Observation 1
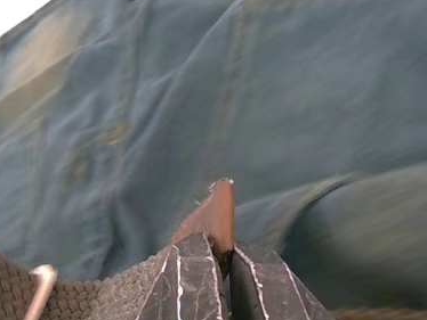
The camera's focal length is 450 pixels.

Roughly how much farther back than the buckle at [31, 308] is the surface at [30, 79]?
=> 24.9 cm
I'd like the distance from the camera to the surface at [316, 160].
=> 19.0 cm
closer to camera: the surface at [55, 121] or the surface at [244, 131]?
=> the surface at [244, 131]
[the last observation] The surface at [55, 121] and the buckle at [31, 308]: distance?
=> 20.5 cm
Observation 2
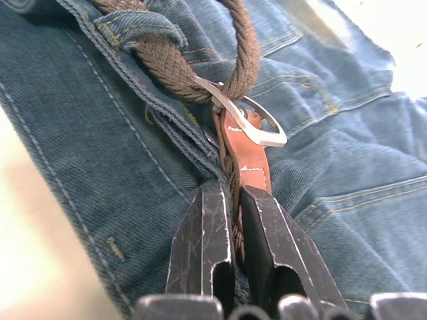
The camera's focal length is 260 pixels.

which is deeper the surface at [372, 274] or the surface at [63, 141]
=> the surface at [372, 274]
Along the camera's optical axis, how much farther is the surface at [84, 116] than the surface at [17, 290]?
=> 2.9 cm
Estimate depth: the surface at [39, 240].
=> 8.0 cm
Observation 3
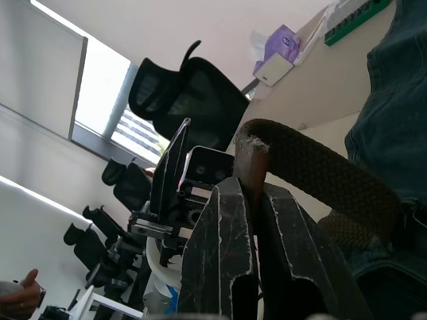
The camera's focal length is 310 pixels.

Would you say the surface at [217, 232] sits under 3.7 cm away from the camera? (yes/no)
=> no
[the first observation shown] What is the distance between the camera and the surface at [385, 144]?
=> 18.0 cm
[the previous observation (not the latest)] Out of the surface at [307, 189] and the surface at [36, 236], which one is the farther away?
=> the surface at [307, 189]
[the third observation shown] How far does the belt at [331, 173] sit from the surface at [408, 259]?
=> 14.6 cm
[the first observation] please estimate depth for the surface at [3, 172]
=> 32.3 cm
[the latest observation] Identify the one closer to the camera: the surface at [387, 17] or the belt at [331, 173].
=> the belt at [331, 173]
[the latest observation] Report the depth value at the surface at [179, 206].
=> 20.9 cm
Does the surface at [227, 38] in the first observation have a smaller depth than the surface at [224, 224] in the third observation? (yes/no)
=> no
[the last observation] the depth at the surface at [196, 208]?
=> 21.5 cm
